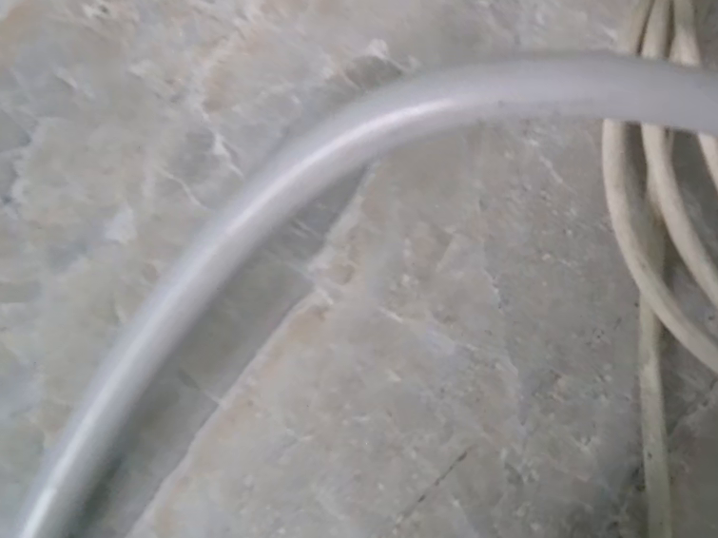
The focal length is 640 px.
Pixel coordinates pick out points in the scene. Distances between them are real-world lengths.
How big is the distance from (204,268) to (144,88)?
32mm

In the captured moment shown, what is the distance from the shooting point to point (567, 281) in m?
0.107

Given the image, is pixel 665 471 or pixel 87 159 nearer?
pixel 665 471

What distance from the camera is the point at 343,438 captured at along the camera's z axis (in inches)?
4.46

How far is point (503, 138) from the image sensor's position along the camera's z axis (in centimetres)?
11.2

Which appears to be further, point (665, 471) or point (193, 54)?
point (193, 54)

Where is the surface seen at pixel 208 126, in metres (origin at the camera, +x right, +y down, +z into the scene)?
(-0.023, -0.023, 0.124)

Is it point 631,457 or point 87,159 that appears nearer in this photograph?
point 631,457

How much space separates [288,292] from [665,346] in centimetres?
6.6

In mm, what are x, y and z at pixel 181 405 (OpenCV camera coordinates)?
(-27, 21, 120)

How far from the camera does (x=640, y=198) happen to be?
0.104 metres

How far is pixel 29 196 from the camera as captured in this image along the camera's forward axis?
12.8 cm

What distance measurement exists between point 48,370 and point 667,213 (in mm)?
104

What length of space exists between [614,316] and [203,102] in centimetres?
8.0

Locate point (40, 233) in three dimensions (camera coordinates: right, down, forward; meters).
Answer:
(-0.049, -0.006, 0.127)

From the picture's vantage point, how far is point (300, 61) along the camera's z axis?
12.2 cm

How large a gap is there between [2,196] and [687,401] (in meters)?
0.120

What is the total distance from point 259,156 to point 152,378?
0.125 feet

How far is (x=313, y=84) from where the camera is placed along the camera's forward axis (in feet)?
0.396

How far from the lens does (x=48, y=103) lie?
129 millimetres

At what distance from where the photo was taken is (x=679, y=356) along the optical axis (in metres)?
0.102
